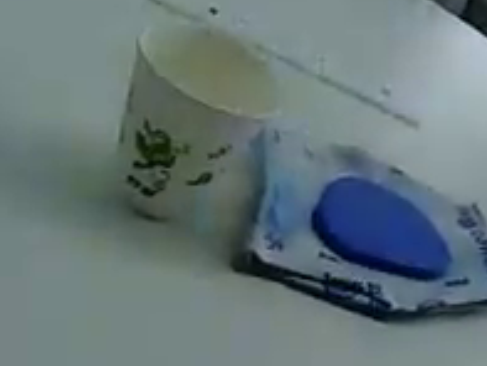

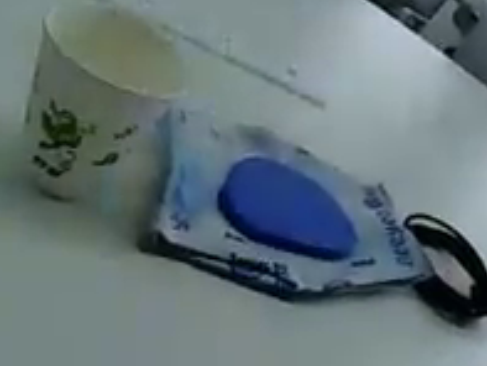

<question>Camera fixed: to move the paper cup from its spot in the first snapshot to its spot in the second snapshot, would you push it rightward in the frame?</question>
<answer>no</answer>
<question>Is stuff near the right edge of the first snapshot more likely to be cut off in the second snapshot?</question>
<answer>no</answer>
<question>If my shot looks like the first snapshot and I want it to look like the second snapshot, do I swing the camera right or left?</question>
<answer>right</answer>
